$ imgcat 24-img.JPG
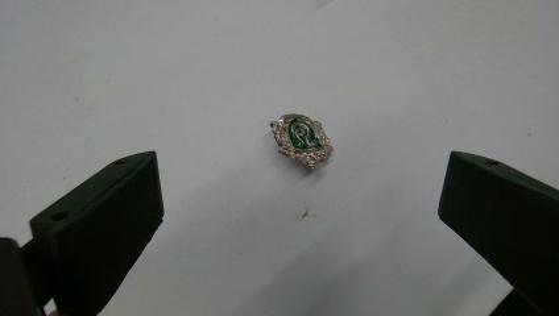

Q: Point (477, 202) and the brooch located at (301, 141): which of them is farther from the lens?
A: the brooch located at (301, 141)
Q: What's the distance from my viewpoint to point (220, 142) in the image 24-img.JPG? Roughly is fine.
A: 7 in
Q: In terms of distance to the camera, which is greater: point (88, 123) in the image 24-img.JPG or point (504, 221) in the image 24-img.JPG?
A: point (88, 123) in the image 24-img.JPG
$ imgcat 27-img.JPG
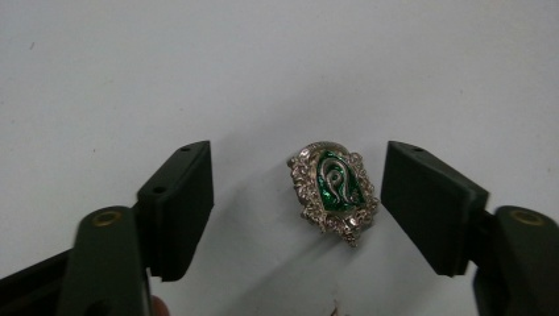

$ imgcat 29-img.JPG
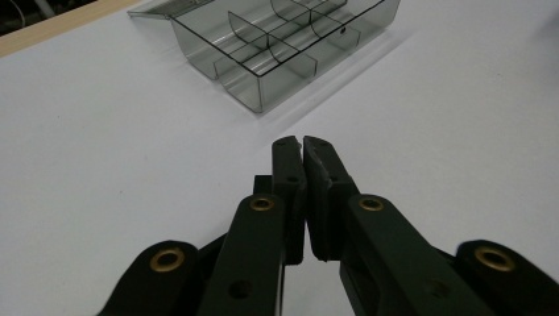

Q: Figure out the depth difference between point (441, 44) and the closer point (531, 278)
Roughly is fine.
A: 9 in
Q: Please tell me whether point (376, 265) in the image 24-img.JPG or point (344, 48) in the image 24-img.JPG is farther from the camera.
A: point (344, 48) in the image 24-img.JPG
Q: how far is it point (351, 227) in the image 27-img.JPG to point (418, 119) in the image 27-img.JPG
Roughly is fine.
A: 2 in
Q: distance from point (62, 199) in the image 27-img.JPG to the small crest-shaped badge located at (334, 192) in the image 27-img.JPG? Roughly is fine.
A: 5 in
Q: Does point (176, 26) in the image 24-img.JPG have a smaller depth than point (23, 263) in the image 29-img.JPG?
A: no
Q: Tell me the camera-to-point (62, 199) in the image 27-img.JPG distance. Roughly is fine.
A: 5 in
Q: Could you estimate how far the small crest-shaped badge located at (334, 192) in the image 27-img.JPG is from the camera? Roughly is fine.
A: 4 in
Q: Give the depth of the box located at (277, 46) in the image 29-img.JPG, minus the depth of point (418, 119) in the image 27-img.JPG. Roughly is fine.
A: 6 in
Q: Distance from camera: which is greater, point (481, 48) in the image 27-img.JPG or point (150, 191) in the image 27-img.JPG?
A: point (481, 48) in the image 27-img.JPG
